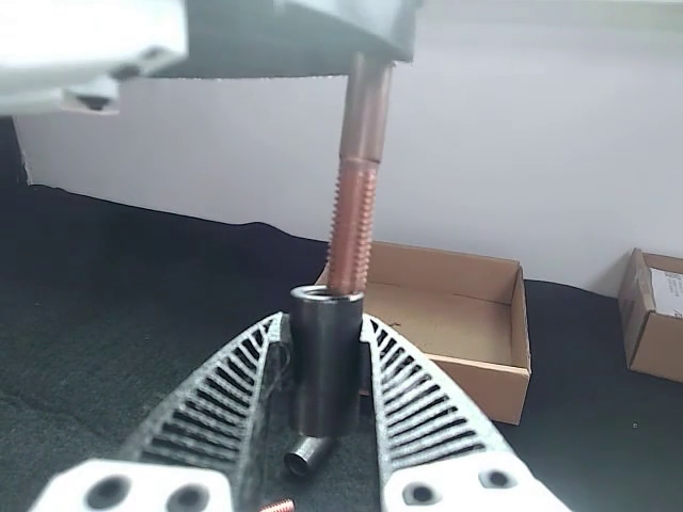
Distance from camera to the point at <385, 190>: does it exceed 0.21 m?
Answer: Yes
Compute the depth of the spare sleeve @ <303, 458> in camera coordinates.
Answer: Approximately 0.280 m
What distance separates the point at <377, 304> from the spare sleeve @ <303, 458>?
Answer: Approximately 0.174 m
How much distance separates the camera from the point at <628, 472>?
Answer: Approximately 0.280 m
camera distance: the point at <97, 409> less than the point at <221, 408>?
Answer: No
